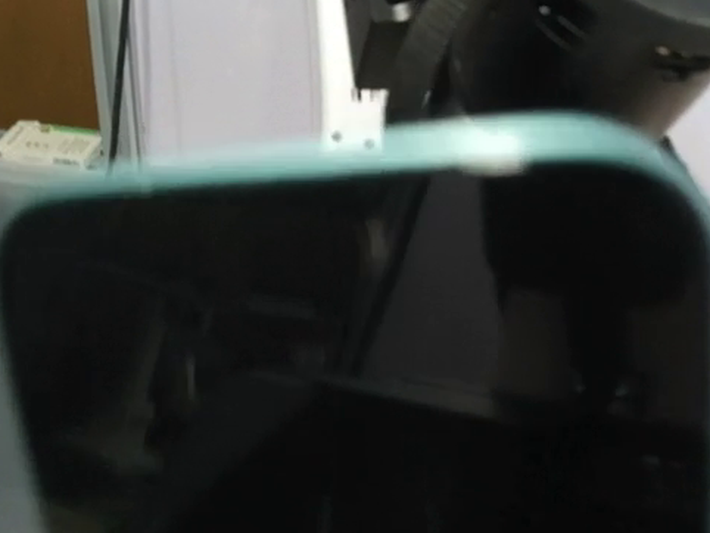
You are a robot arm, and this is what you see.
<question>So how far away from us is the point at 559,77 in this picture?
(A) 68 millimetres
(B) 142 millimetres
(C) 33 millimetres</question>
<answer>(B)</answer>
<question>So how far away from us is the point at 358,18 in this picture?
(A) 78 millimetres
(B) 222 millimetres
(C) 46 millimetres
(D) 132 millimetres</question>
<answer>(B)</answer>
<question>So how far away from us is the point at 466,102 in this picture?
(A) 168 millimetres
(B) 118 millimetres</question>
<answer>(A)</answer>
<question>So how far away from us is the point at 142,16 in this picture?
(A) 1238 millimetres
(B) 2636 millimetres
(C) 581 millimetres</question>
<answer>(C)</answer>
